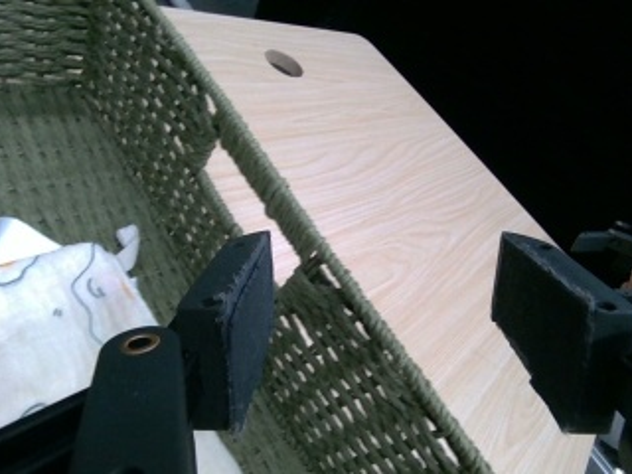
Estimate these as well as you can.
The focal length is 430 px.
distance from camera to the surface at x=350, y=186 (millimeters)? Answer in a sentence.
The distance from the camera to the surface at x=350, y=186 is 436 millimeters.
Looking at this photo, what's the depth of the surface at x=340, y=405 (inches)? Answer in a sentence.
The distance between the lens and the surface at x=340, y=405 is 8.1 inches.
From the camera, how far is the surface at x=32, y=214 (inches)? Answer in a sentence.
The surface at x=32, y=214 has a depth from the camera of 10.1 inches.
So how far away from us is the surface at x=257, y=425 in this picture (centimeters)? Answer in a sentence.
The estimated depth of the surface at x=257, y=425 from the camera is 24.3 centimeters.
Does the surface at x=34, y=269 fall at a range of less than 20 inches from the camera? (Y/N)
Y
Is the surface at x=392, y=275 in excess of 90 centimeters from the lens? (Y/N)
N
